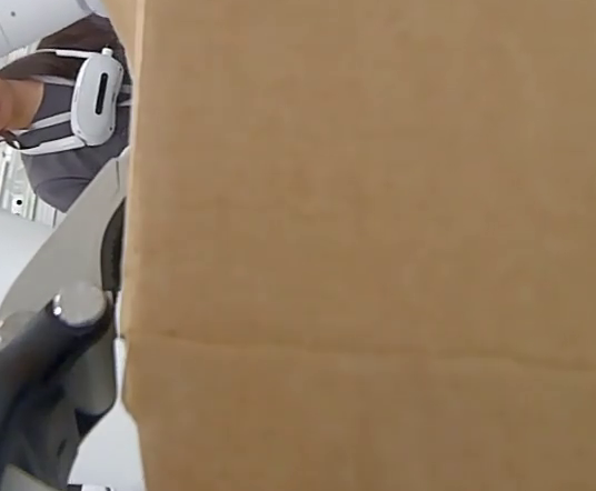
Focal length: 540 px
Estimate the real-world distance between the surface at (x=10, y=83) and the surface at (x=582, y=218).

The actual distance between the surface at (x=10, y=83) and the surface at (x=582, y=218) is close to 98.1 centimeters.

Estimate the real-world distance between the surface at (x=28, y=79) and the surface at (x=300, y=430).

The actual distance between the surface at (x=28, y=79) and the surface at (x=300, y=430) is close to 100.2 centimeters.

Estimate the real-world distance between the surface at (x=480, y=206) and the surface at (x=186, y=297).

The actual distance between the surface at (x=480, y=206) and the surface at (x=186, y=297) is close to 3.8 centimeters.

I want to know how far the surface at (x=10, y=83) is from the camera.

The z-distance from the camera to the surface at (x=10, y=83) is 83.8 centimeters.

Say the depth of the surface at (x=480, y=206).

Measured from the camera, the surface at (x=480, y=206) is 7.2 centimeters away.

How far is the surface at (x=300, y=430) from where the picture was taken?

In camera coordinates, the surface at (x=300, y=430) has a depth of 6.0 centimeters.

